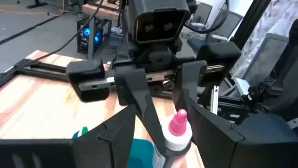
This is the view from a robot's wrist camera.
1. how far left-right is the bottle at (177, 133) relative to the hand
Right: 1.3 centimetres.
